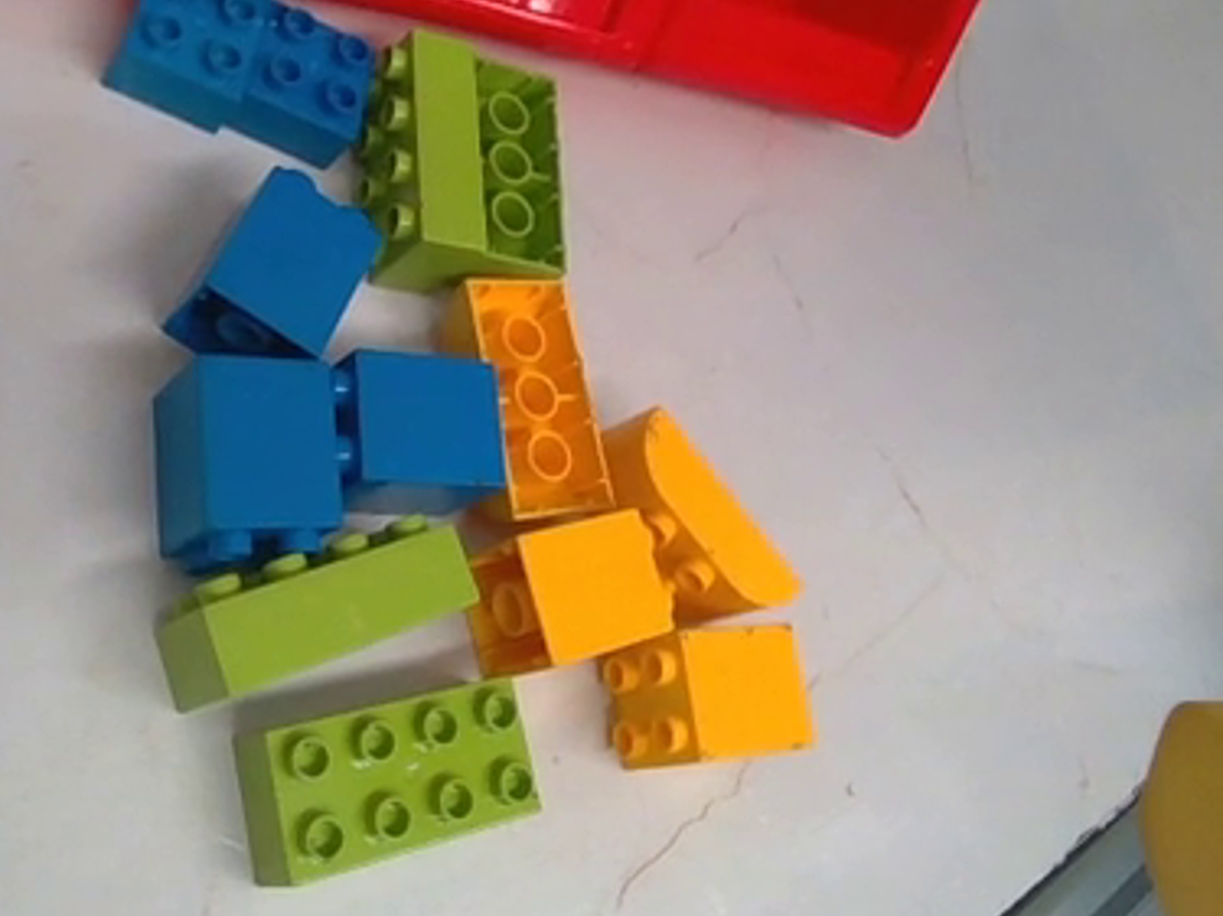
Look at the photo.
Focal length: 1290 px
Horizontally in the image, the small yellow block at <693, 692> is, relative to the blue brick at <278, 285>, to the right.
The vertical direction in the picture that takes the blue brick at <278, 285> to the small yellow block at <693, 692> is down.
